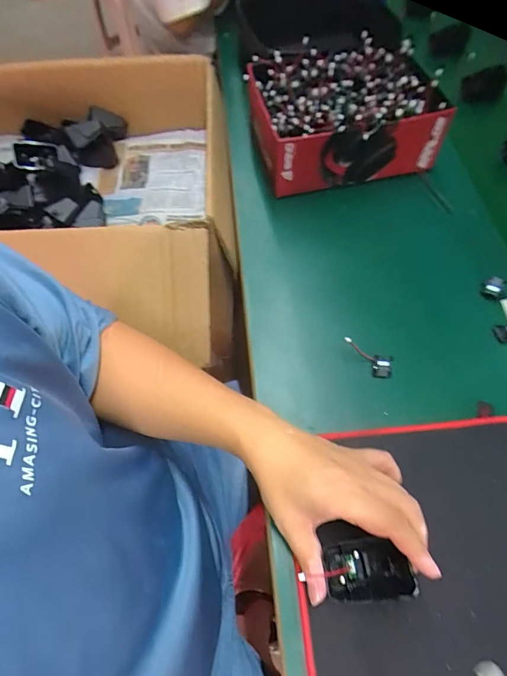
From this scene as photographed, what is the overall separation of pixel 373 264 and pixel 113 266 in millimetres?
321

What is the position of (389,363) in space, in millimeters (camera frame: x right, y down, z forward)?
(148, 28, 410)

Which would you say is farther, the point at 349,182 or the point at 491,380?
the point at 349,182

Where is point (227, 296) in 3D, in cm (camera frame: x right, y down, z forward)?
(-3.9, -6.2, 57.1)

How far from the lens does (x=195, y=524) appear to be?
0.435 meters

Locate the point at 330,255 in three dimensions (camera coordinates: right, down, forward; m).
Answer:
(0.099, -0.107, 0.487)

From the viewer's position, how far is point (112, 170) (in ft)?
2.189

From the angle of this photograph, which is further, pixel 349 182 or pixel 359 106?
pixel 349 182

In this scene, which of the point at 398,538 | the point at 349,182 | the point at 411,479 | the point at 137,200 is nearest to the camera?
the point at 398,538

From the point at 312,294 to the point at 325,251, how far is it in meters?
0.064

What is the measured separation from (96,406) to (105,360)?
4.5 centimetres

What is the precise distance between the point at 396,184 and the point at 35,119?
2.036 ft

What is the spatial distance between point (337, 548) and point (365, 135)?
45.7 centimetres

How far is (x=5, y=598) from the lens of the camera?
0.180 m

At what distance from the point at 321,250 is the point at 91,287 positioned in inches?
11.66

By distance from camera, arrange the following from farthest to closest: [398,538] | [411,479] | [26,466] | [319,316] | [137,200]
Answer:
[137,200] > [319,316] > [411,479] > [398,538] > [26,466]

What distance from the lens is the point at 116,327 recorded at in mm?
384

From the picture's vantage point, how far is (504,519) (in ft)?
1.148

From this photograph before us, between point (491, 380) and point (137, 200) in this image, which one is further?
point (137, 200)

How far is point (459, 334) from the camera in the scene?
43.4cm

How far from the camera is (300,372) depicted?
437 mm

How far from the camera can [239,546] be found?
30.97 inches

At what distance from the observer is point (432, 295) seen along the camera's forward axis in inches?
17.87
